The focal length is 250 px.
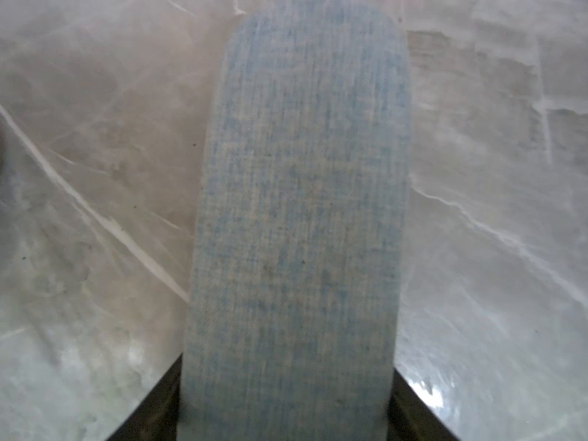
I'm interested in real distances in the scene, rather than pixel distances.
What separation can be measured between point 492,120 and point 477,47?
0.100 feet

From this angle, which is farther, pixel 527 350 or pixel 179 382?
pixel 527 350

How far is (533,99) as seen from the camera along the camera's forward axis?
10.9 cm

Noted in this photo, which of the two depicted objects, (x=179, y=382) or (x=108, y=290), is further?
(x=108, y=290)

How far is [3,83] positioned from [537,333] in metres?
0.262

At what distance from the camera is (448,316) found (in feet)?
0.351

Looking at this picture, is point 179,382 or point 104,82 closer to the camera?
point 179,382

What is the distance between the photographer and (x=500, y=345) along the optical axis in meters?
0.107

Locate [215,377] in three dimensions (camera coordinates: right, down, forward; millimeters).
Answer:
(-21, 38, 64)

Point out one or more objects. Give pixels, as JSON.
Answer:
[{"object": "blue woven case", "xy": [293, 229]}]

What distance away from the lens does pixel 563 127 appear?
10.9cm

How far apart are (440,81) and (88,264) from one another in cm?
17.4

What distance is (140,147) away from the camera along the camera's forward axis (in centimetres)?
11.0

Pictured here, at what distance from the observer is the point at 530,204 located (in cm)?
10.8

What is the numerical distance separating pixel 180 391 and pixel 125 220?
78 millimetres

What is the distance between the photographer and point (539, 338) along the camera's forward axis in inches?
4.20

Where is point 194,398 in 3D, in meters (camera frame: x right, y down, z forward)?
(-0.027, 0.044, 0.064)

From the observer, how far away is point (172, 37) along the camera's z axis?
0.111m
